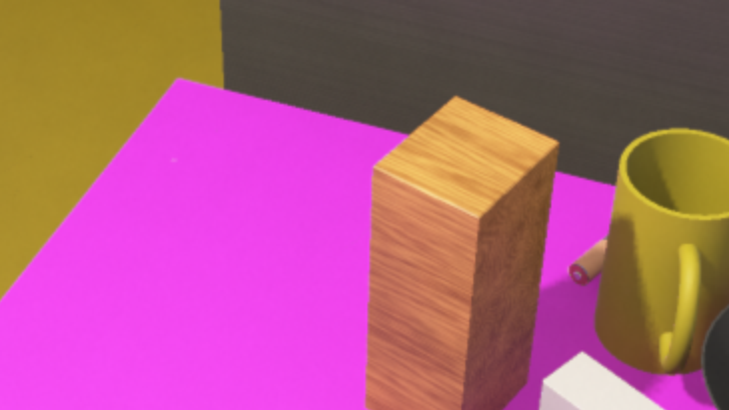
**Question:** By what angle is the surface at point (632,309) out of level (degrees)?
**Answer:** About 90 deg

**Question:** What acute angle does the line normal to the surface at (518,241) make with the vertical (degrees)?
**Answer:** About 90 deg

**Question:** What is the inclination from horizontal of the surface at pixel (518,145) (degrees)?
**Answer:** About 0 deg

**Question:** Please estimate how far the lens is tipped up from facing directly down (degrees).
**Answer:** About 49 deg

